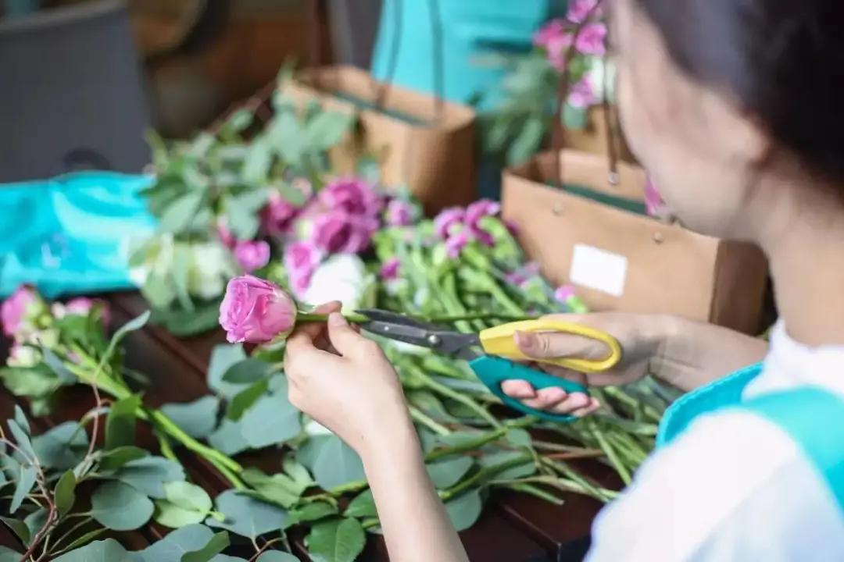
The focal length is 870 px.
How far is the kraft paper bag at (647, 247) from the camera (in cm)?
91.3
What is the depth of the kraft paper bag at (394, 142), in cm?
118.5
